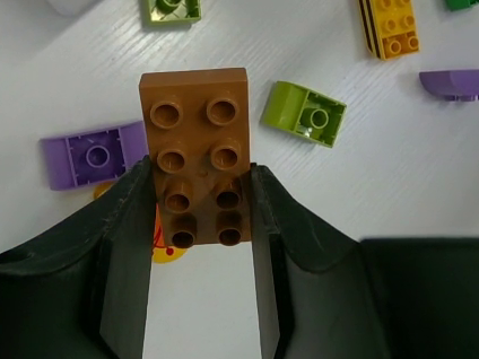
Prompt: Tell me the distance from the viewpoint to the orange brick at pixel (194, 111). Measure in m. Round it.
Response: 0.13 m

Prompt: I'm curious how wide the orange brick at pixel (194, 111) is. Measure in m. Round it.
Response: 0.03 m

